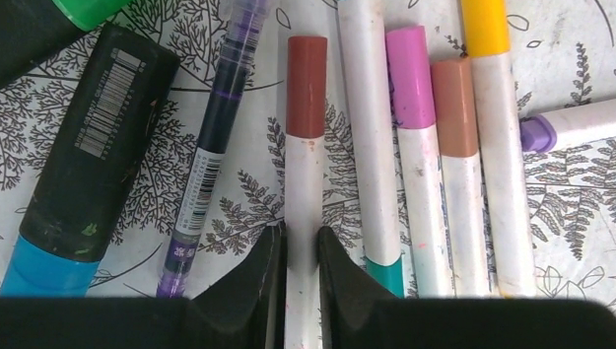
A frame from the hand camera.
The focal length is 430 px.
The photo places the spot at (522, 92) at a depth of 14.0 cm.
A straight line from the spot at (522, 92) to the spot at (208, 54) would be 10.4 cm long.
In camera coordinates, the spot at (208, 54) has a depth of 13.4 cm.
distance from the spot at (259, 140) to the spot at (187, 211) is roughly 3.3 cm
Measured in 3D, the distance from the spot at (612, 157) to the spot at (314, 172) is 10.5 cm.
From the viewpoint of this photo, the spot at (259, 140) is 14.2 cm away.
